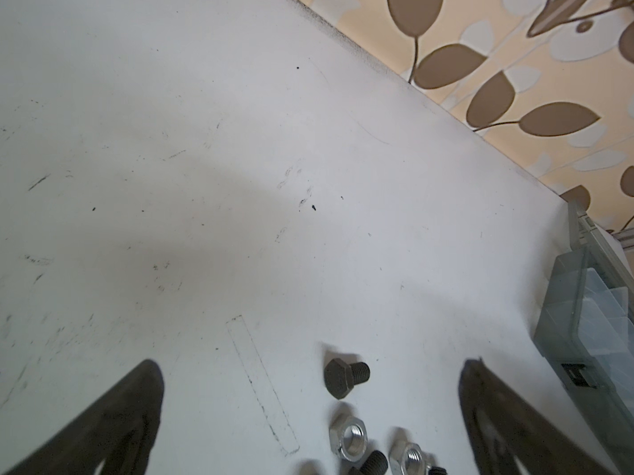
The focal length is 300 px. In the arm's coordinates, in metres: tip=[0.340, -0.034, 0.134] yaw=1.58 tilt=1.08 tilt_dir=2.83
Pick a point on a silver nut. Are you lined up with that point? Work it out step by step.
Silver nut: at (347, 431)
Where the gripper would land if lowered straight down: (210, 386)
Offset right in the picture ≈ 0.097 m
Offset up in the picture ≈ -0.026 m
Picture right, in the arm's axes = (cos(yaw), sin(yaw)) = (cos(1.58), sin(1.58)) = (-0.009, 1.000)
Picture up, in the arm's axes = (-sin(yaw), cos(yaw)) = (-1.000, -0.009)
Move = offset right × picture right + offset up × picture up = 0.097 × (-0.009, 1.000) + (-0.026) × (-1.000, -0.009) = (0.025, 0.097) m
Goal = tip + move = (0.340, -0.034) + (0.025, 0.097) = (0.365, 0.063) m
Length of the move = √(0.025² + 0.097²) = 0.100 m
Lined up (within 0.02 m)? 0.100 ≥ 0.02, so no
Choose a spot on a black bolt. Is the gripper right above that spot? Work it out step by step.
Black bolt: at (344, 375)
Where the gripper would land if lowered straight down: (210, 386)
Offset right in the picture ≈ 0.088 m
Offset up in the picture ≈ 0.005 m
Picture right, in the arm's axes = (cos(yaw), sin(yaw)) = (cos(1.58), sin(1.58)) = (-0.009, 1.000)
Picture up, in the arm's axes = (-sin(yaw), cos(yaw)) = (-1.000, -0.009)
Move = offset right × picture right + offset up × picture up = 0.088 × (-0.009, 1.000) + 0.005 × (-1.000, -0.009) = (-0.006, 0.088) m
Goal = tip + move = (0.340, -0.034) + (-0.006, 0.088) = (0.334, 0.054) m
Length of the move = √((-0.006)² + 0.088²) = 0.088 m
Lined up (within 0.02 m)? 0.088 ≥ 0.02, so no
